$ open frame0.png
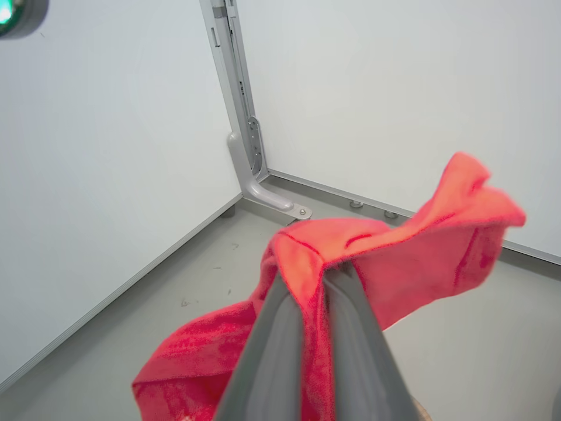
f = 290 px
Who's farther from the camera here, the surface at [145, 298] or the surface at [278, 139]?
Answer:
the surface at [278, 139]
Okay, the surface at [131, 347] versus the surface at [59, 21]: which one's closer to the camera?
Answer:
the surface at [59, 21]
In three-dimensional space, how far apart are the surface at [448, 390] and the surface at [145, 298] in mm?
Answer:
630mm
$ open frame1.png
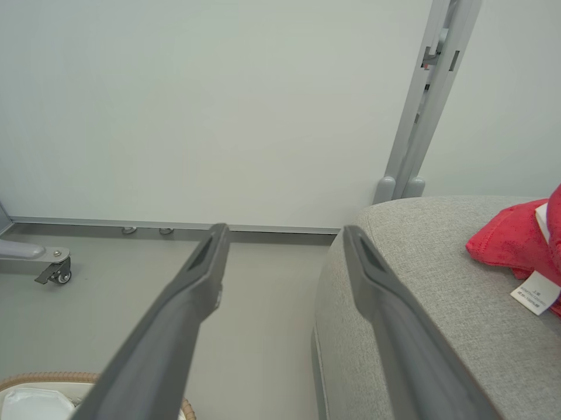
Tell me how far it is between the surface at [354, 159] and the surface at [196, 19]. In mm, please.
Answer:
402mm
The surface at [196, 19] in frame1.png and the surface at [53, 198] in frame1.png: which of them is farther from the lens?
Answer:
the surface at [53, 198] in frame1.png
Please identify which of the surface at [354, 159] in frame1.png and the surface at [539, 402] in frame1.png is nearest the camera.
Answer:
the surface at [539, 402] in frame1.png
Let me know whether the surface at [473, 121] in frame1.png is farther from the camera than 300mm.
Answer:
yes
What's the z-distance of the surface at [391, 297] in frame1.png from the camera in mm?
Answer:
76mm
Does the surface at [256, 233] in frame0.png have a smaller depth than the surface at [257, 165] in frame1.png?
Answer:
no
